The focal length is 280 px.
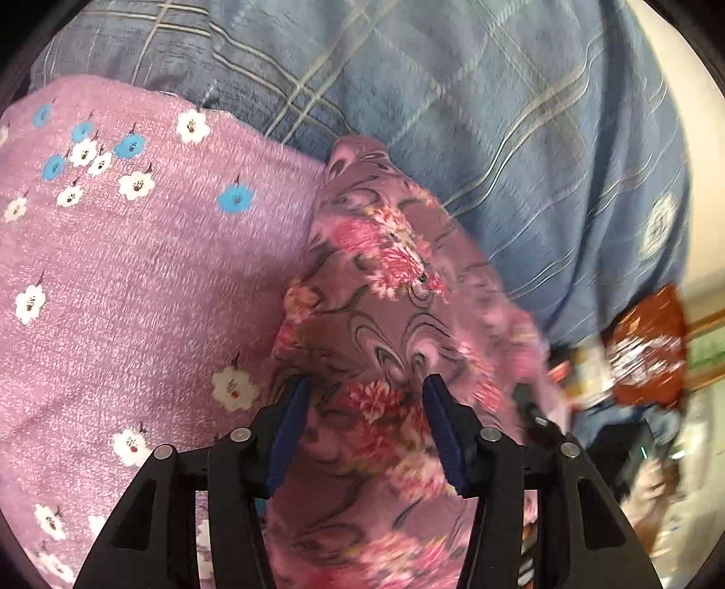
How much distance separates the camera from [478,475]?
2.40 inches

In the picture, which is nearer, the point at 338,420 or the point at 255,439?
the point at 255,439

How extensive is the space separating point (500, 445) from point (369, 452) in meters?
0.051

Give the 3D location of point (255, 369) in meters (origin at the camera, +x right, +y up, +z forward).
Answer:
(-0.046, -0.029, 0.112)

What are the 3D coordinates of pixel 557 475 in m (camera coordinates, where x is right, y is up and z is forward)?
(0.054, -0.048, 0.051)

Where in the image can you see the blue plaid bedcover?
(453, 113)

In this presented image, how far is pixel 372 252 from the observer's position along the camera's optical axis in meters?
0.125

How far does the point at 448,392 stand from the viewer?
0.317ft

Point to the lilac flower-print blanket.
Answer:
[136, 281]

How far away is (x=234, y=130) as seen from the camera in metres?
0.134

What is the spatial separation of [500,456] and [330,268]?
0.099 meters

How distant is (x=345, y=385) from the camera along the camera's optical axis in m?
0.104

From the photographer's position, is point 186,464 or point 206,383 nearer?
point 186,464

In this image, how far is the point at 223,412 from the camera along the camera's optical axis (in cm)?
9.9

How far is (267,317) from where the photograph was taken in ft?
0.399

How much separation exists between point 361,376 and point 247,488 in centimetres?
6.0

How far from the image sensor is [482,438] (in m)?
0.070

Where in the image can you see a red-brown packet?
[648, 344]
